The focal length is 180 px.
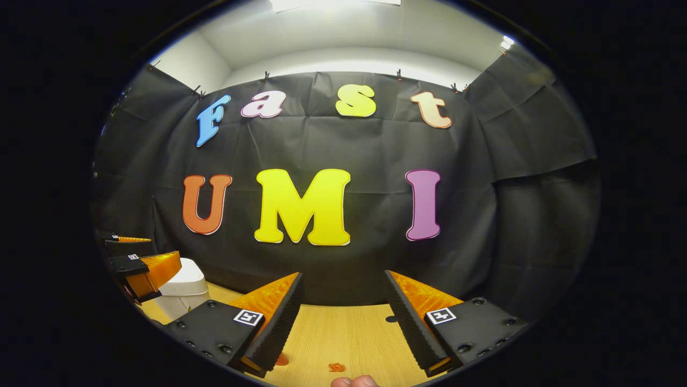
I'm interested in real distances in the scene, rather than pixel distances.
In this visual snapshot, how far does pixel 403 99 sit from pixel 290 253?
97.4 centimetres

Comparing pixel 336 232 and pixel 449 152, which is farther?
pixel 449 152

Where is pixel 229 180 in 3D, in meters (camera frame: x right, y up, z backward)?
(-0.468, 0.085, -0.585)

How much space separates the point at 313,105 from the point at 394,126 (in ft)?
1.269

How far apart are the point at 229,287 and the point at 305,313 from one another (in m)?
0.386

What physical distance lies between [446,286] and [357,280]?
406 millimetres

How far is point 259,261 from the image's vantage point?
555 mm

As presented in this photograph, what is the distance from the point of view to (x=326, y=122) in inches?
25.94

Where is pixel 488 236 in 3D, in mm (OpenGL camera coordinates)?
(671, -198, -564)

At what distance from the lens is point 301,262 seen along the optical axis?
558 mm

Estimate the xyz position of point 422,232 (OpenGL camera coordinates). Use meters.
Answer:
(0.287, -0.138, -0.568)

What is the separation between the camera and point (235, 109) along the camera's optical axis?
0.627 m

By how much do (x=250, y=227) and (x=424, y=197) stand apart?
657 millimetres

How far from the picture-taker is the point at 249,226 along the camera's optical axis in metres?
0.564

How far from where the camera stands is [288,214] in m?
0.570

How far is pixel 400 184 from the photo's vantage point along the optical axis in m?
0.595

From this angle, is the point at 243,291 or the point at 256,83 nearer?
the point at 243,291

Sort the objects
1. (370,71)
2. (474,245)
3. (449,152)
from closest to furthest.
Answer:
1. (474,245)
2. (449,152)
3. (370,71)

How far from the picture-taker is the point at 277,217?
1.868 feet

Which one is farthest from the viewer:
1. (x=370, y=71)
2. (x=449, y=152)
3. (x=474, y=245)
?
(x=370, y=71)

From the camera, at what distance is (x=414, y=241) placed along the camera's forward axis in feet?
1.866

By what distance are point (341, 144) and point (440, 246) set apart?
0.594 metres

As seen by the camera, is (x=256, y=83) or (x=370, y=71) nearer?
(x=256, y=83)
